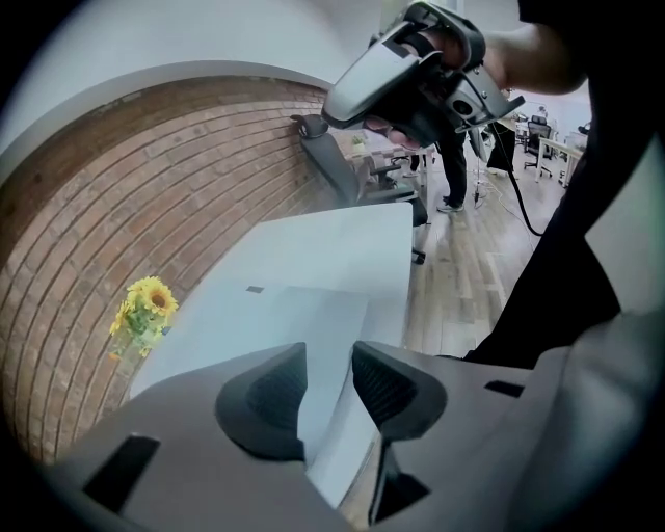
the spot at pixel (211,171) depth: 17.5in
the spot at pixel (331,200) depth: 47.7in
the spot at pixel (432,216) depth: 55.6in
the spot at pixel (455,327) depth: 27.3in
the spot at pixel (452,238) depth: 44.9in
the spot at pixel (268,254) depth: 16.5in
